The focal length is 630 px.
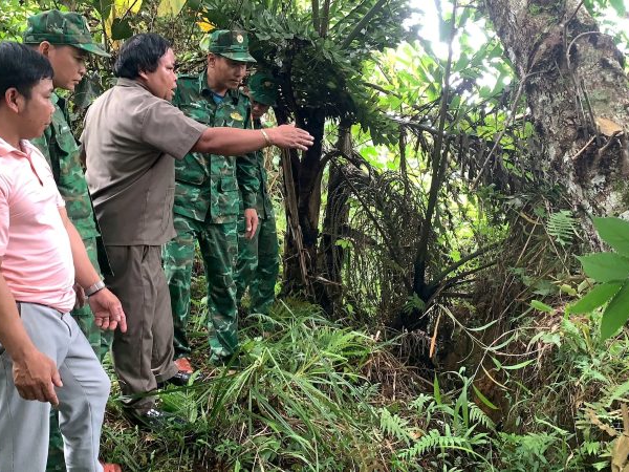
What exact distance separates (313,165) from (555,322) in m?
1.91

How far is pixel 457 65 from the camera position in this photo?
354 centimetres

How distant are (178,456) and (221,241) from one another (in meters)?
1.31

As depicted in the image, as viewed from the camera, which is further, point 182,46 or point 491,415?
point 182,46

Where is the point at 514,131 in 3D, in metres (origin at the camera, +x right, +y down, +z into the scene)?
(1.11, -0.58, 3.58)

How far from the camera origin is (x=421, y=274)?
3829 mm

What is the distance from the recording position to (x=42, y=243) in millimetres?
1821

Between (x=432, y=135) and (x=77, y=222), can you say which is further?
(x=432, y=135)

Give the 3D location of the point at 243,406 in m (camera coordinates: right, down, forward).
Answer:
(-0.32, 0.78, 2.88)

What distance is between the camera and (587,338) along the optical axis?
2.77 meters

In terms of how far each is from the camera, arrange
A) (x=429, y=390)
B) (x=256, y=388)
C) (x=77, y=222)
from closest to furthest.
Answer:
(x=77, y=222) < (x=256, y=388) < (x=429, y=390)

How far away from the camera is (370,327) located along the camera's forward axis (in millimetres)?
4004

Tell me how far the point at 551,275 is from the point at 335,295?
1.51 m

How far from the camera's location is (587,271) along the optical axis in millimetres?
1168

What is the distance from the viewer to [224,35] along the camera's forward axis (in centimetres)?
341

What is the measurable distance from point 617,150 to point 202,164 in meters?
2.15

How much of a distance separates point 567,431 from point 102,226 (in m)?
2.27

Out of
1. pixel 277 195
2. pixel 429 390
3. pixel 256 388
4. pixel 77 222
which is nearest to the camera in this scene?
pixel 77 222

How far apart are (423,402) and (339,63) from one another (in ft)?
6.30

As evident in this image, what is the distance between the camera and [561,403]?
289 centimetres

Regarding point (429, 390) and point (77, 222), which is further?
point (429, 390)

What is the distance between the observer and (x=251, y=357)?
10.3 feet

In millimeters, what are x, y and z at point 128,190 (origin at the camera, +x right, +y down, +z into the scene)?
(-856, -210, 2883)
